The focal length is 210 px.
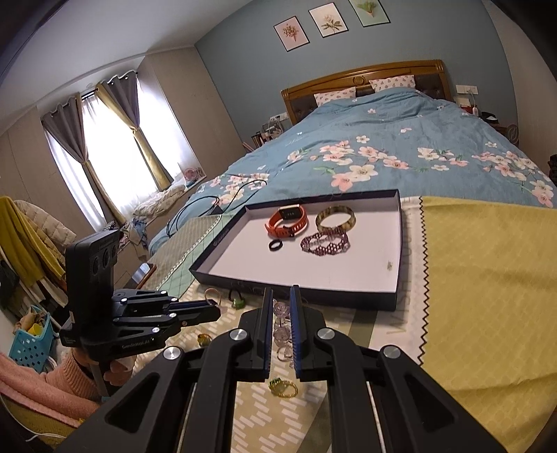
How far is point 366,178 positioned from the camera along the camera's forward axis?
1.761ft

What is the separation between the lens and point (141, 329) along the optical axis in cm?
14.7

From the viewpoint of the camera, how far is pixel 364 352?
0.237 ft

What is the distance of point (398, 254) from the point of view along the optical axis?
22.9 cm

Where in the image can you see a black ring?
[275, 245]

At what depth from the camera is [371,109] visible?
136.5 cm

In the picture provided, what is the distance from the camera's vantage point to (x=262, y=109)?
2395 mm

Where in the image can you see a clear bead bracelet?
(281, 328)

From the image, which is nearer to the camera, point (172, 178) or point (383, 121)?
point (383, 121)

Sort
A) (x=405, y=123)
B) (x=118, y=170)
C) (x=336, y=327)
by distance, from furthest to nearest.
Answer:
(x=118, y=170), (x=405, y=123), (x=336, y=327)

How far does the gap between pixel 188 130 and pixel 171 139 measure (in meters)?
0.32

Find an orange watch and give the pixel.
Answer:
[287, 220]

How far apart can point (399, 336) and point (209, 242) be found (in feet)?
1.31

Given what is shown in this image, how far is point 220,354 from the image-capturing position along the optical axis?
6.7 cm

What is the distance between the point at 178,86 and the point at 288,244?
9.372 ft

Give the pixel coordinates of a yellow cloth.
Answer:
(487, 279)

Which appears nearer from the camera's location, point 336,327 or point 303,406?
point 303,406

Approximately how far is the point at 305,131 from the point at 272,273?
1.47 m

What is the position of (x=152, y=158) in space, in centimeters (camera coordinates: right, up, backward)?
(-157.7, 102.7, -216.3)

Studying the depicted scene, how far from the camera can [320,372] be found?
6.7 centimetres

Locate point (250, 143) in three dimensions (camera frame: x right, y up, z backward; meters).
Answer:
(-0.432, 1.428, -2.872)

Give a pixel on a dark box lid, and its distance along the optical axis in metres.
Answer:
(348, 297), 0.192 metres

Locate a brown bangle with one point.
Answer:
(335,216)
